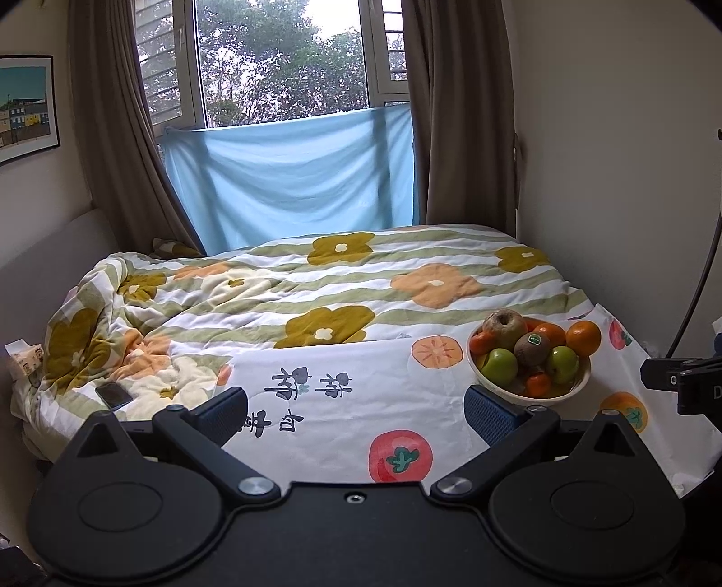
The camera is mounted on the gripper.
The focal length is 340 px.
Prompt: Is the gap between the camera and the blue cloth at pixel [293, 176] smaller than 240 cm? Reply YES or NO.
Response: YES

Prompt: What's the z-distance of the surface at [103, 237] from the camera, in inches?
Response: Close to 52.2 in.

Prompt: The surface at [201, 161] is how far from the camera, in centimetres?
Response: 150.2 cm.

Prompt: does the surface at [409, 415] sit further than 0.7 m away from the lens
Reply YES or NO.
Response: NO

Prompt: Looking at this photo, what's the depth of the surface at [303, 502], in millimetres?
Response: The surface at [303, 502] sits about 58 mm away.

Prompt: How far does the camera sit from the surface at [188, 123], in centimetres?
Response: It's about 138.8 cm away.

